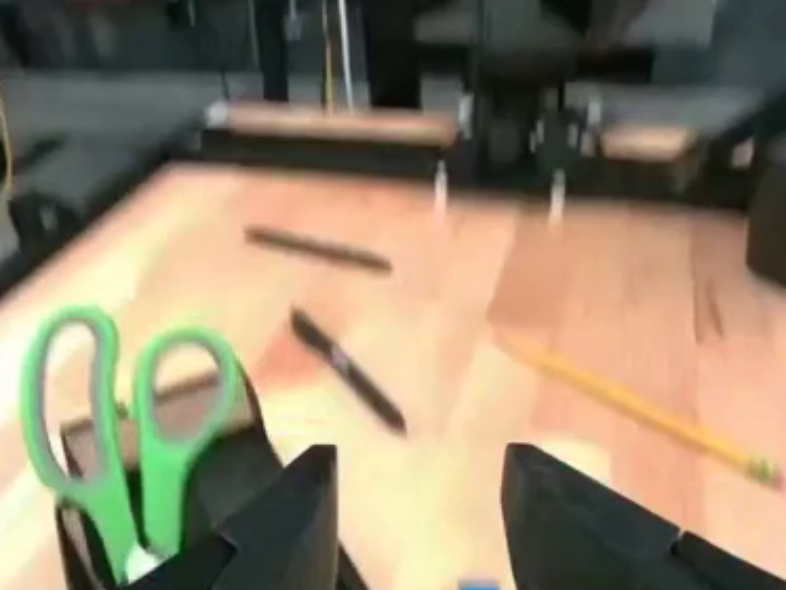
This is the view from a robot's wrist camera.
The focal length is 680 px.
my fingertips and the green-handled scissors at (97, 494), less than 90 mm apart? no
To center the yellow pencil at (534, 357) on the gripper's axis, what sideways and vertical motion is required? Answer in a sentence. It's 115 mm to the right and 95 mm down.
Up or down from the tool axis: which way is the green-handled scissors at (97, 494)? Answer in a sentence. It's down.
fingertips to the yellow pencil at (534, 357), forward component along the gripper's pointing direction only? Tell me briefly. 337 mm along the approach axis.
